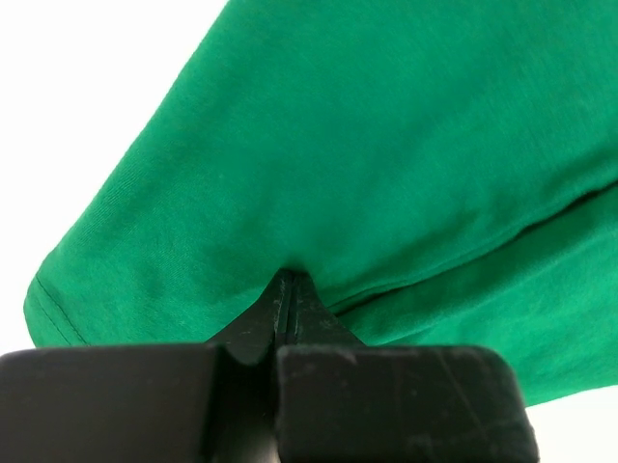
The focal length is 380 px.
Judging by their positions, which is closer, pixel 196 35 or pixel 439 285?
pixel 196 35

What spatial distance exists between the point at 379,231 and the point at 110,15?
0.312 ft

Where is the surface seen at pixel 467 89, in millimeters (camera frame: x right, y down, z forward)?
(41, -39, 99)

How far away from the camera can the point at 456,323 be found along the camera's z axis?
14.9 centimetres

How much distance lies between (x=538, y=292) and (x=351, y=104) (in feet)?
0.318

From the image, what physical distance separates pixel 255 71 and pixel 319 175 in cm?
3.4

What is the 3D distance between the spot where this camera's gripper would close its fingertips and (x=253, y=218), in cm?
3.6

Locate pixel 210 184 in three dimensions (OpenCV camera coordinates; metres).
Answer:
(-0.031, -0.016, 0.118)

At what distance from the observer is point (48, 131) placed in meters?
0.117

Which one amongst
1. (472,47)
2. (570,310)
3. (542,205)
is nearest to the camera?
(472,47)

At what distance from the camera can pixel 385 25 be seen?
90 millimetres

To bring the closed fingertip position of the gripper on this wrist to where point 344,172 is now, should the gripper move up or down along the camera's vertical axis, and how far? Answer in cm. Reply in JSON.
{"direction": "up", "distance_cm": 3.6}

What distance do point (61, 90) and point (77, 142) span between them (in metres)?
0.017

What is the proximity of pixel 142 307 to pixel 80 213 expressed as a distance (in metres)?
0.042

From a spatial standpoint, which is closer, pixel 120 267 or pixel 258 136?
pixel 258 136

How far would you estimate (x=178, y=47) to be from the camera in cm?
9.7

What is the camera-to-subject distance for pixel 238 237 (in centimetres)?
12.9

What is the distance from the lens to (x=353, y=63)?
0.314 feet

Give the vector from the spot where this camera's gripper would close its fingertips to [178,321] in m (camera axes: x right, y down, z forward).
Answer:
(-0.047, 0.017, 0.000)

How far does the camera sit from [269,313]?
0.099 meters

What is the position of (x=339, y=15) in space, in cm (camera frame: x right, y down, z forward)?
(0.7, -5.3, 8.9)

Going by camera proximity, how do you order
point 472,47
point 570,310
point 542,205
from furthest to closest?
1. point 570,310
2. point 542,205
3. point 472,47

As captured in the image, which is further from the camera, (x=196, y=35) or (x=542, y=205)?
(x=542, y=205)

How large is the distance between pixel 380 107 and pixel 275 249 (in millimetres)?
58

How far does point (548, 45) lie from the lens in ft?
0.298

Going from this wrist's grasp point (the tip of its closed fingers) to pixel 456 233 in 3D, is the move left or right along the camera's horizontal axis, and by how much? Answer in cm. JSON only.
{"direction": "right", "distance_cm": 5.3}

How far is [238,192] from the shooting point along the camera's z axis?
120mm
